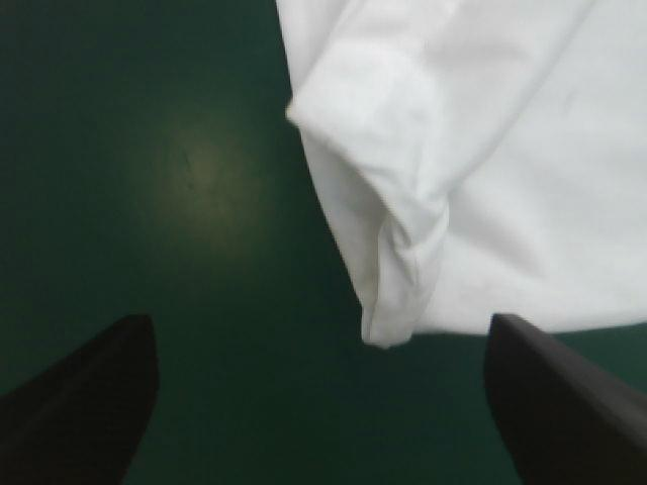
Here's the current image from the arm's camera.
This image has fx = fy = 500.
### depth of the spot at 170,238
I need it in cm.
19.7 cm

### From this vantage point, how far off is the spot at 310,34? I need it in cm.
16.5 cm

### Measure how far the spot at 135,212 and the spot at 569,463 are from each other. I need it in cm.
16.4 cm

### camera to the spot at 339,442 distance pls
I need it in cm.
20.3 cm

### Find the depth of the spot at 626,228. I need it in cm.
16.3 cm

### need distance the spot at 310,34 to the spot at 170,238
I need it in cm.
9.4 cm

